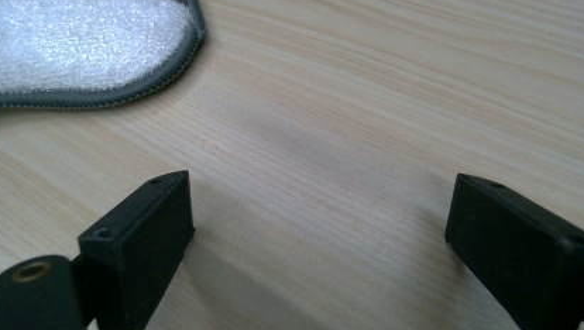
The scene depth at the spot at (85, 182) is 110 mm.
Between the spot at (380, 319) and the spot at (502, 86), the more distant from the lens is the spot at (502, 86).
In the depth comparison of the spot at (240, 23) and the spot at (85, 212), the closer one is the spot at (85, 212).
From the viewpoint of this photo, the spot at (351, 167) is 114 mm away.
In this image, the depth of the spot at (439, 208) is roughly 107 mm.
